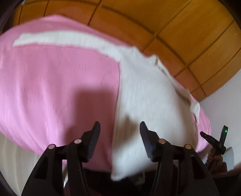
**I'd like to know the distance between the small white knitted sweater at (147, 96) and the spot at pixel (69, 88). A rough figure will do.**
0.20 m

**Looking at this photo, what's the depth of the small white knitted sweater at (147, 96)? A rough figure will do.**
0.25 m

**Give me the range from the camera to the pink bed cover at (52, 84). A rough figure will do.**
0.14 m

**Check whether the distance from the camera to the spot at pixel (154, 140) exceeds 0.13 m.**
nope

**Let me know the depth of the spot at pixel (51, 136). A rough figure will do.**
0.10 m

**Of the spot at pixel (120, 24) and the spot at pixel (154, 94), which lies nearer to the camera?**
the spot at pixel (154, 94)

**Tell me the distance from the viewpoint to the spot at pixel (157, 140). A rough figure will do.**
0.08 m

